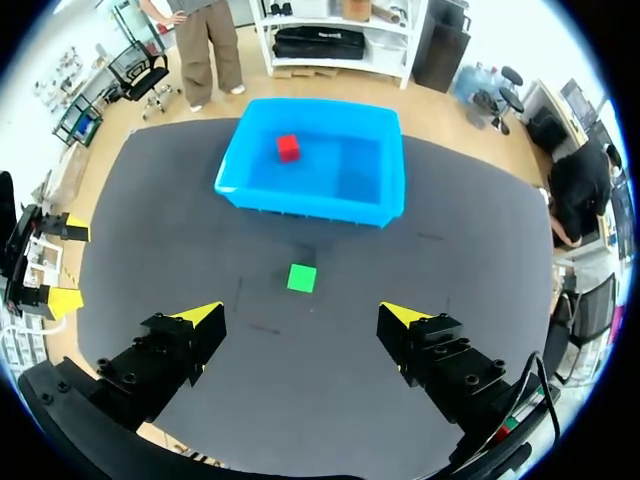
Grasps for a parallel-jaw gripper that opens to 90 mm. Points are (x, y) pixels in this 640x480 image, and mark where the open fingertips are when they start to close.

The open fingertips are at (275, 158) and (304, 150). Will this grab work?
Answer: Yes

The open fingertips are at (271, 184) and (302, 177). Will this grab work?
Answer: No

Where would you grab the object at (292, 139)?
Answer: [[274, 156], [305, 149]]

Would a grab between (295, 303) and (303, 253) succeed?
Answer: Yes

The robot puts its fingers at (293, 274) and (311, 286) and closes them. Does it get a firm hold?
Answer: No

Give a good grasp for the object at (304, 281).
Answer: [[284, 274], [322, 283]]

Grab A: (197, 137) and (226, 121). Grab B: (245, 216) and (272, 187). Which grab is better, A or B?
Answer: B

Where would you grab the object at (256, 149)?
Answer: [[311, 225], [320, 194]]

